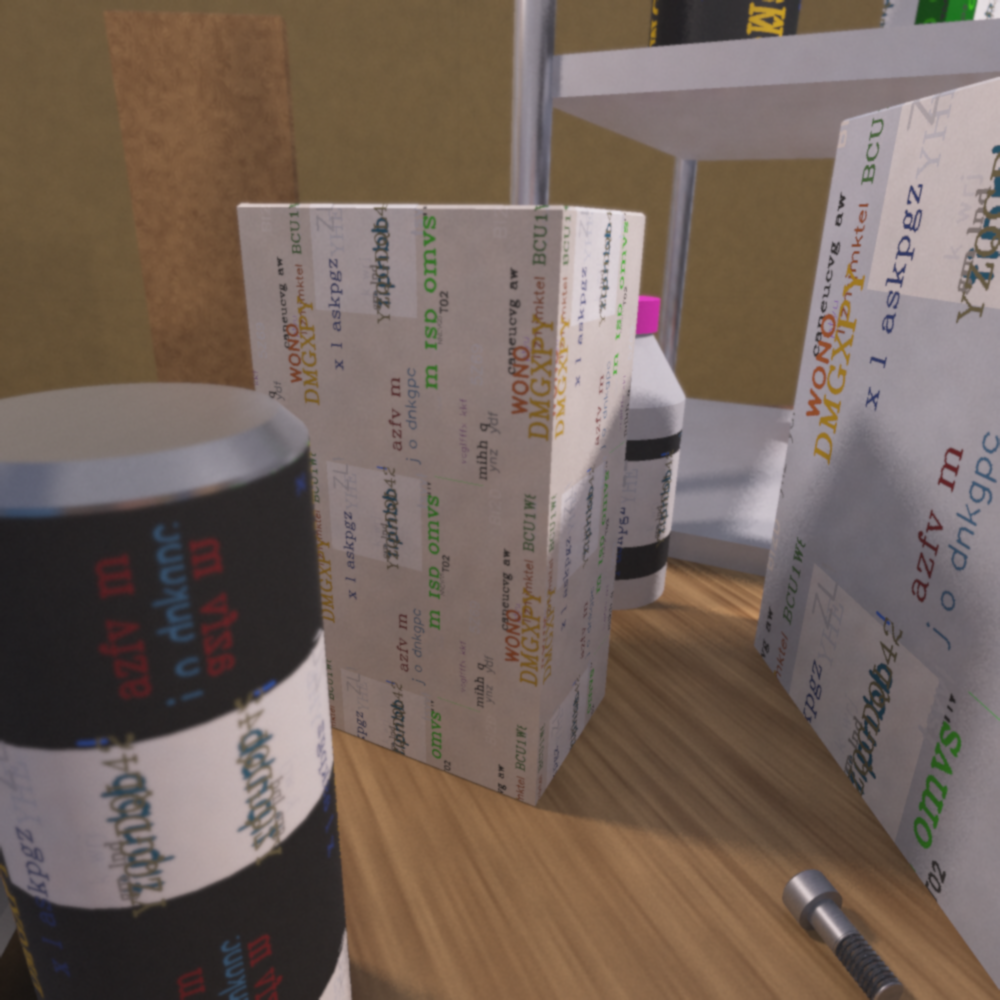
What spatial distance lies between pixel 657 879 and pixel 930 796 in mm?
74

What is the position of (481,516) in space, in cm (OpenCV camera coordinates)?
(-0.5, 0.4, 18.9)

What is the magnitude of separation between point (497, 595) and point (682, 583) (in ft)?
0.592

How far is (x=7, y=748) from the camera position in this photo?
0.092 metres

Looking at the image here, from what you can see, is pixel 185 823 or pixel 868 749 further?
pixel 868 749

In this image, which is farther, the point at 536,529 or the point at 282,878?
the point at 536,529

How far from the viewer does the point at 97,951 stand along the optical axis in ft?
0.338

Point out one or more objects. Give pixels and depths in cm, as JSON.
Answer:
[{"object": "box", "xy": [456, 461], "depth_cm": 18.7}]

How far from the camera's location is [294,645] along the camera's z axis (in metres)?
0.106

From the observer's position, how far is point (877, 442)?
210mm

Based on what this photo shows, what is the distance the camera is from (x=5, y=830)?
0.324 ft

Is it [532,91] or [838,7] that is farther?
[838,7]

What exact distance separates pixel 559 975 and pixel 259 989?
7.8 cm

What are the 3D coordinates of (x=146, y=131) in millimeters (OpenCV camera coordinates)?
(-606, -632, 1233)

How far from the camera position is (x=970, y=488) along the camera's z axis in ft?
0.564

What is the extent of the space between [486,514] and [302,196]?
3.249 meters

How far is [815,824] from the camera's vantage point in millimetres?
209

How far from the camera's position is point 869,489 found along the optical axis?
8.42 inches
